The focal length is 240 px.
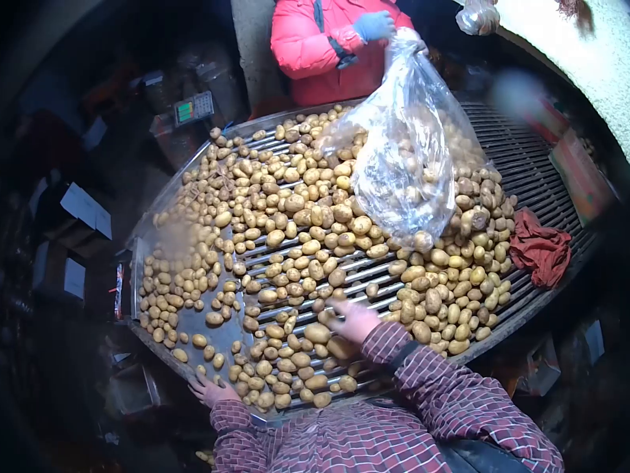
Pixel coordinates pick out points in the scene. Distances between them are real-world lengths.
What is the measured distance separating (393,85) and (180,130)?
1.23 m

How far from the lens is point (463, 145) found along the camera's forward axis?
0.66 meters

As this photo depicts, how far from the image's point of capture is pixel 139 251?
698mm

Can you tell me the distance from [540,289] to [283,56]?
1093mm

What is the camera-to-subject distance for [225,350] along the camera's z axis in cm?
57.1

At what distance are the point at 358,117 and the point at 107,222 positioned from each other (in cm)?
224.2

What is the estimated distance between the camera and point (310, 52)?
51.7 cm

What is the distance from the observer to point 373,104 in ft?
1.91

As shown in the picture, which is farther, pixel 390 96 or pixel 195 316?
pixel 195 316

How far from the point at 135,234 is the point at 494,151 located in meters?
1.50

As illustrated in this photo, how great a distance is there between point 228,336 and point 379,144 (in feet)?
2.13

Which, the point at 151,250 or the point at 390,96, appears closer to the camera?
the point at 390,96

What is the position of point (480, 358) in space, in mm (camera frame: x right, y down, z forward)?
(726, 558, 794)

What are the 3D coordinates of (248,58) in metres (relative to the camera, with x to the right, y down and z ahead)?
(-0.471, -1.161, 1.242)

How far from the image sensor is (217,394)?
46.1cm

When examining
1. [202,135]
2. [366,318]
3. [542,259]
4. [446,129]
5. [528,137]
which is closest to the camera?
[366,318]

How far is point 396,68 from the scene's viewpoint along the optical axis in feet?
1.77

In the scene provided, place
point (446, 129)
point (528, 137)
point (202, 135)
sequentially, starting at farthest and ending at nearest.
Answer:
point (202, 135) → point (528, 137) → point (446, 129)

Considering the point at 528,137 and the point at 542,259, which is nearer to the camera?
the point at 542,259

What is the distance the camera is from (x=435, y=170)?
0.49 metres

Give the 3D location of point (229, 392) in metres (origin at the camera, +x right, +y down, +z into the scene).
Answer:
(-0.218, 0.382, 0.481)

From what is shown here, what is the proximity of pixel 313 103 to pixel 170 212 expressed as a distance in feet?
2.22

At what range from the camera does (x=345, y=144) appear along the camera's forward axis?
72.1 centimetres
